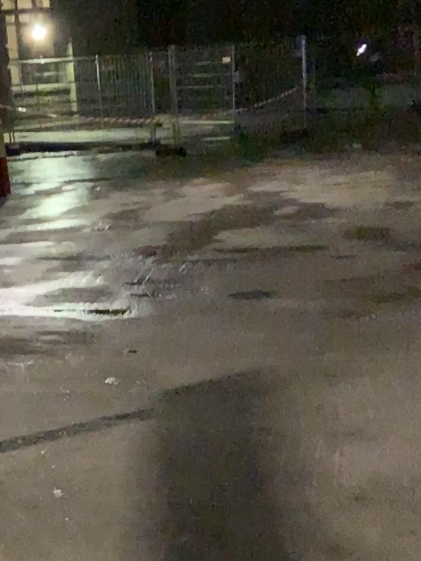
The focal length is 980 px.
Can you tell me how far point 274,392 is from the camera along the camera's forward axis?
3.83 meters

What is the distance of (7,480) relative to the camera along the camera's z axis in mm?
3089

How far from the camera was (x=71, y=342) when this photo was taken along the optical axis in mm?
4842

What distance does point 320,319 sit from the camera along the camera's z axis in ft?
16.5

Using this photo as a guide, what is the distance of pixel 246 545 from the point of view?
102 inches

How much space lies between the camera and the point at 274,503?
282cm

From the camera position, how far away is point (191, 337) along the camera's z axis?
480 cm
